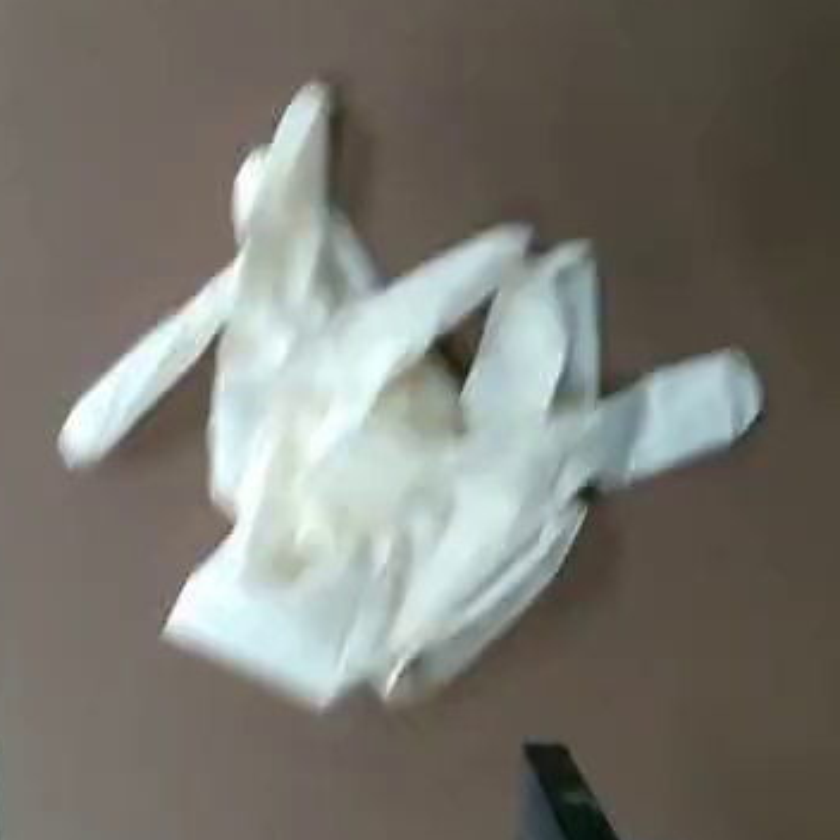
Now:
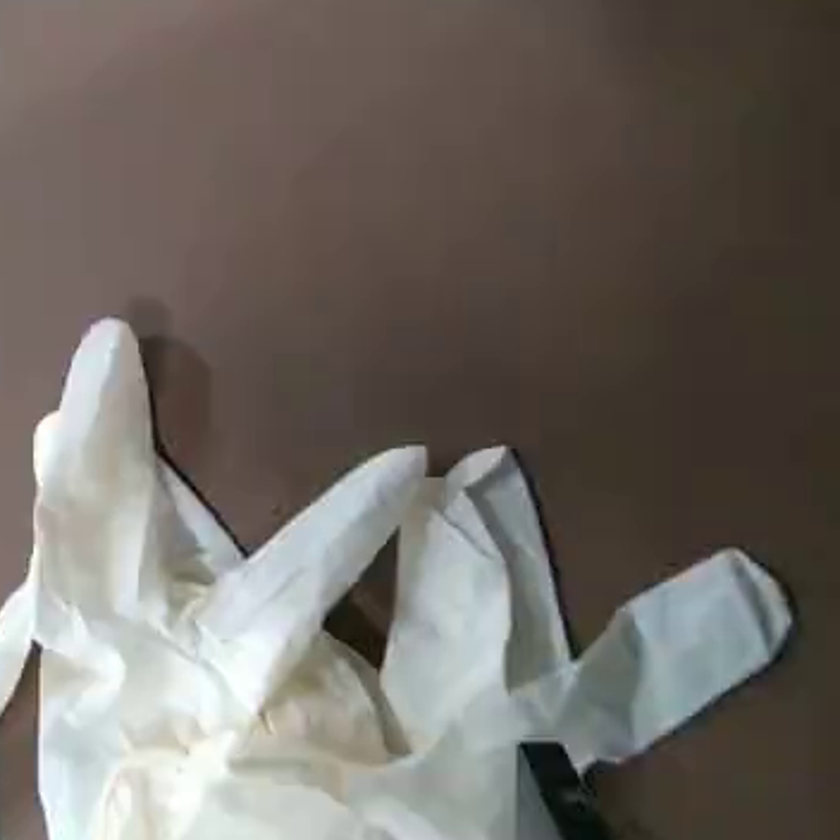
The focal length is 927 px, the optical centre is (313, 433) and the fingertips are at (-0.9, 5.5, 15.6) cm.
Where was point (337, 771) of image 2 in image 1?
[422, 444]
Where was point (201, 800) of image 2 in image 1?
[329, 443]
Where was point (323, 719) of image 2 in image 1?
[418, 410]
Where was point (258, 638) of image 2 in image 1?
[385, 345]
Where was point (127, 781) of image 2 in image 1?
[281, 420]
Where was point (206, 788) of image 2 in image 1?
[334, 436]
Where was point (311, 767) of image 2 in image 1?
[405, 438]
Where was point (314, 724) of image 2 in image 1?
[412, 412]
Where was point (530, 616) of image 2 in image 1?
[577, 369]
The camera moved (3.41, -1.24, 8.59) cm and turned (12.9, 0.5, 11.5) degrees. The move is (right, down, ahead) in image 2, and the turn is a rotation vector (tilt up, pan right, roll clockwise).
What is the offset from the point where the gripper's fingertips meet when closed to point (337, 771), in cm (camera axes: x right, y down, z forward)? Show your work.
Same point in image 1: (422, 444)
Lens distortion: small
Without the rotation = (422, 444) rotated by (-12.9, -0.5, -11.5) degrees = (438, 633)
Shift in y = 633 − 771 = -138 px
Pixels from centre = 633 − 433 = 200 px
Depth = (focal length × move down − pixels from centre × move ahead) / shift = (927 × (-1.24) − 200 × 8.59) / (-138) = (-1149.48 − 1718) / (-138) = -2867.48 / (-138) = 20.8 cm
Right of the camera = (x − centre x) × depth / focal length = (337 − 313) × 20.8 / 927 = 0.5 cm
Down from the camera = (y − centre y) × depth / focal length = (771 − 433) × 20.8 / 927 = 7.6 cm
From the fingertips = (right, down, depth) − fingertips = (0.5, 7.6, 20.8) − (-0.9, 5.5, 15.6) = (1.4, 2.1, 5.2) cm
Would the fingertips close on that exact spot? no
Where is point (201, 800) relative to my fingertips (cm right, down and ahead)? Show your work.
Same point in image 1: (329, 443)
Lens distortion: small
Without the rotation = (329, 443) rotated by (-12.9, -0.5, -11.5) degrees = (344, 652)
Shift in y = 652 − 800 = -148 px
Pixels from centre = 652 − 433 = 219 px
Depth = (focal length × move down − pixels from centre × move ahead) / shift = (927 × (-1.24) − 219 × 8.59) / (-148) = (-1149.48 − 1881.21) / (-148) = -3030.69 / (-148) = 20.5 cm
Right of the camera = (x − centre x) × depth / focal length = (201 − 313) × 20.5 / 927 = -2.5 cm
Down from the camera = (y − centre y) × depth / focal length = (800 − 433) × 20.5 / 927 = 8.1 cm
From the fingertips = (right, down, depth) − fingertips = (-2.5, 8.1, 20.5) − (-0.9, 5.5, 15.6) = (-1.6, 2.6, 4.9) cm
Would the fingertips close on that exact spot? no
